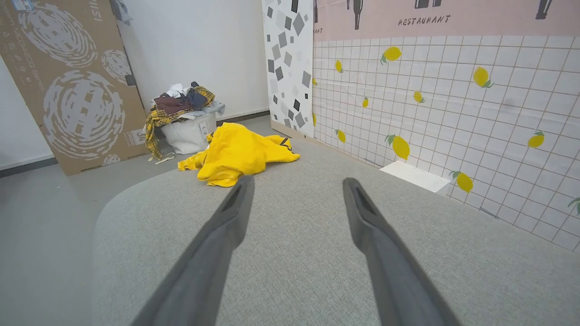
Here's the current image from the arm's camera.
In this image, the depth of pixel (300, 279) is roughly 24.8 cm.
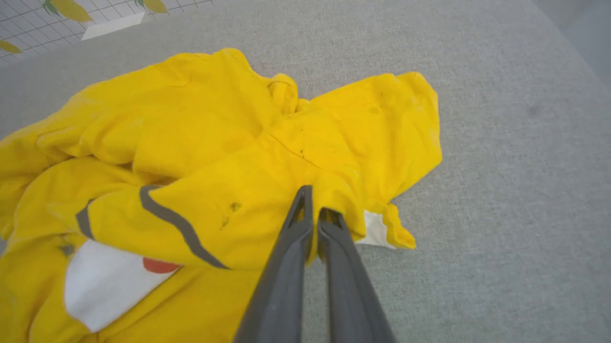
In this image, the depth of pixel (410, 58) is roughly 19.1 cm.
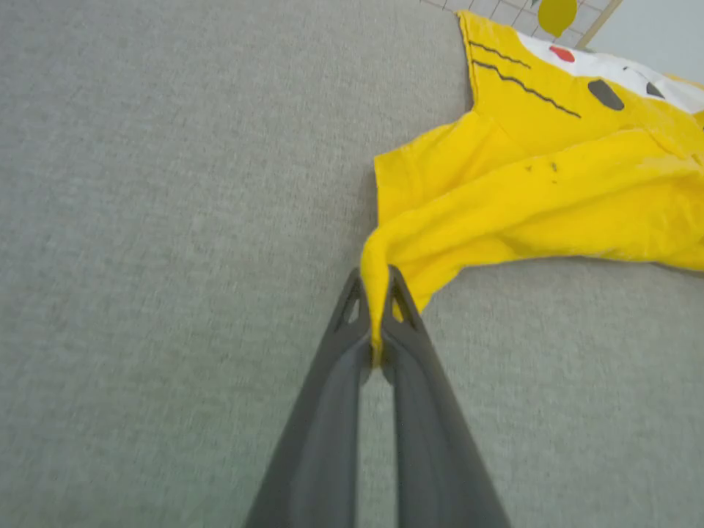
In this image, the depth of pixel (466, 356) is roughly 14.5 cm.
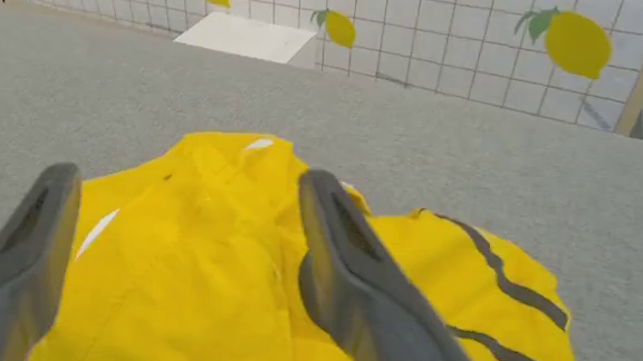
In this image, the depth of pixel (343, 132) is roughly 38.2 cm.
